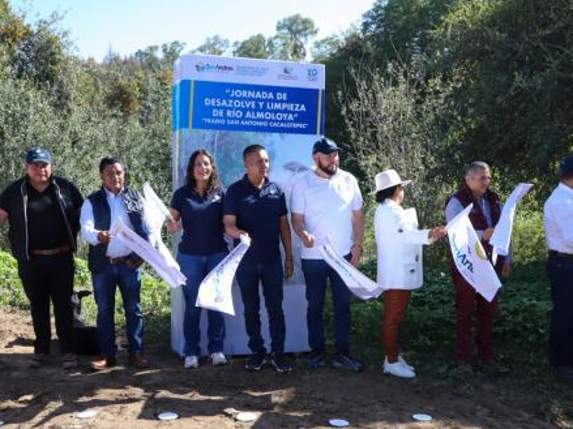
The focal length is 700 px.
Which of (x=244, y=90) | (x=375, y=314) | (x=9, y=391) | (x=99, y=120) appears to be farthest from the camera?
(x=99, y=120)

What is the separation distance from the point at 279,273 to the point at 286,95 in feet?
5.97

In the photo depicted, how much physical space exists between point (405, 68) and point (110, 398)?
415 inches

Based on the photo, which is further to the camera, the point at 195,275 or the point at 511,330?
the point at 511,330

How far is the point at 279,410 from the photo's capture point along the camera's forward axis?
521cm

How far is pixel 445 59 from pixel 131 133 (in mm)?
12390

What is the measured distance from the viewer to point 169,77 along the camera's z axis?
31445 mm

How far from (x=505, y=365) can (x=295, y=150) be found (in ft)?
9.22

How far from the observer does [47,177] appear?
624 centimetres

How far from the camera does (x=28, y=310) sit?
9.17 meters

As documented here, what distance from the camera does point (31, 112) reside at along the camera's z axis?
15.8 meters

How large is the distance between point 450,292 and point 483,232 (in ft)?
9.01

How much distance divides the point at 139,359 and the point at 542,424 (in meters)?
3.39

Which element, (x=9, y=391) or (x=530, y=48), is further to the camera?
(x=530, y=48)

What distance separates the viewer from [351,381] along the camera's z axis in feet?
19.4

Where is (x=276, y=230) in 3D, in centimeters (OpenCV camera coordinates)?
(-9, 14, 604)

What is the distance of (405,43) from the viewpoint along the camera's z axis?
33.1m

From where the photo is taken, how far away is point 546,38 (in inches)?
357

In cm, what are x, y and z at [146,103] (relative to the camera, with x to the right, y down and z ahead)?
(-543, -431, 2720)

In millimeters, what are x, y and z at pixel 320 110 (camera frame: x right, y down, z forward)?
(331, -1023, 6938)

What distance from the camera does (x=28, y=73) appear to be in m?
22.2

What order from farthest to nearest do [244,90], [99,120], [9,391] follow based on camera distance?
1. [99,120]
2. [244,90]
3. [9,391]

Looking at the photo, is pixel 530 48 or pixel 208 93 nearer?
pixel 208 93
